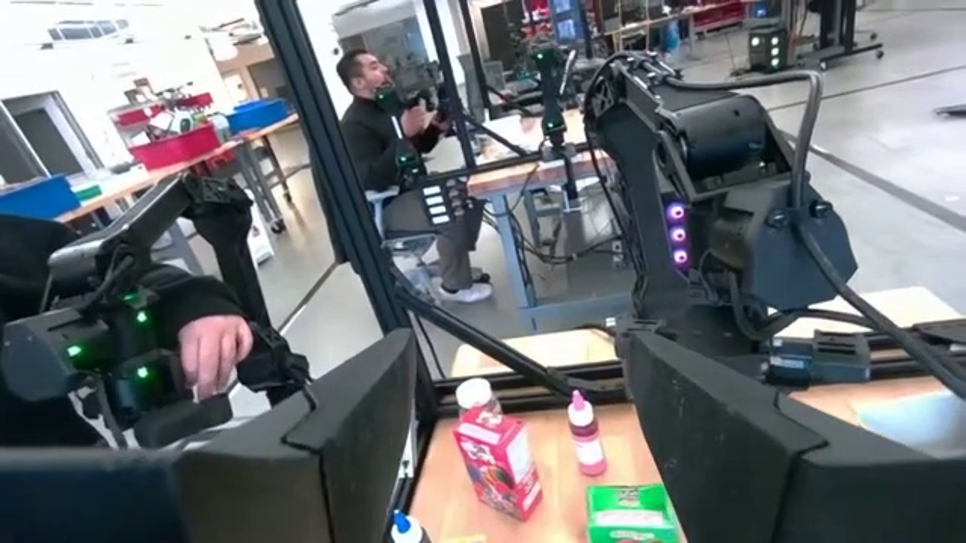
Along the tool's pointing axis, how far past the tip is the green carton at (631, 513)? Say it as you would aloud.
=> Two hundred fifteen millimetres.
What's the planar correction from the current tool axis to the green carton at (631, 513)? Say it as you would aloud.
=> Right: one hundred sixteen millimetres, down: two hundred eighty-one millimetres.
